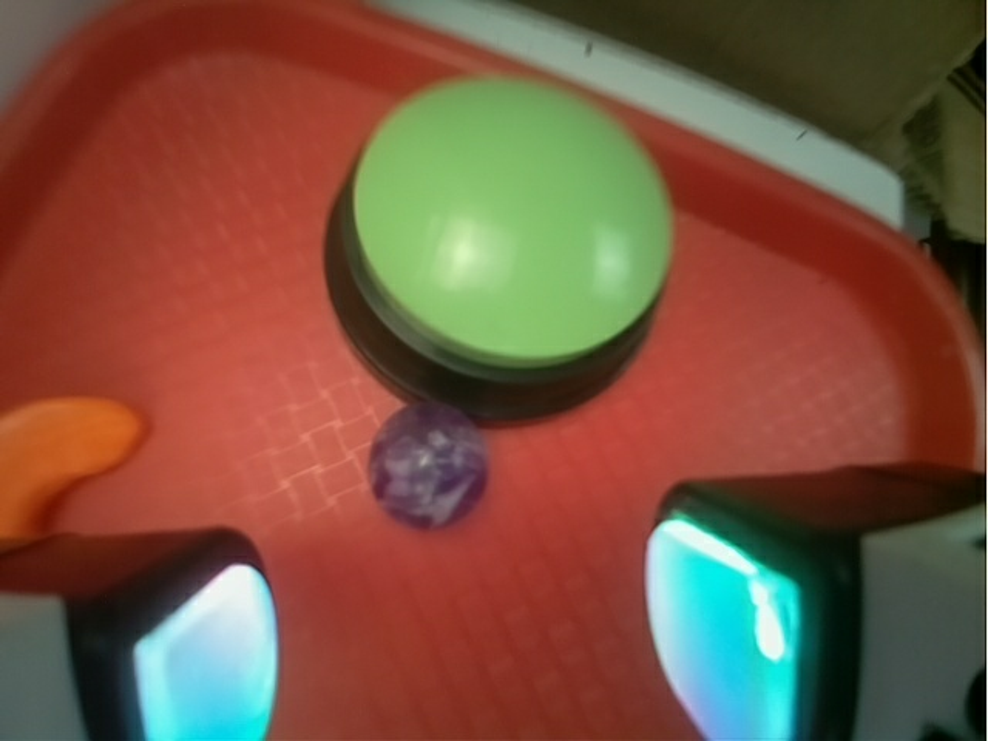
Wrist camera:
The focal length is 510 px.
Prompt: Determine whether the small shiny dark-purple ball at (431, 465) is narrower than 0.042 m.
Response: Yes

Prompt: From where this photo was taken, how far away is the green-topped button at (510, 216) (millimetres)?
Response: Around 104 mm

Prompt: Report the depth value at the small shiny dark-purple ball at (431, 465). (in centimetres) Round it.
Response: Around 10 cm

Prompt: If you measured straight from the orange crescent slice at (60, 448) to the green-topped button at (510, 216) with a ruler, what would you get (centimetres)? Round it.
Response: Around 11 cm

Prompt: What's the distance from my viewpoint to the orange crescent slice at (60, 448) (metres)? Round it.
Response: Around 0.11 m

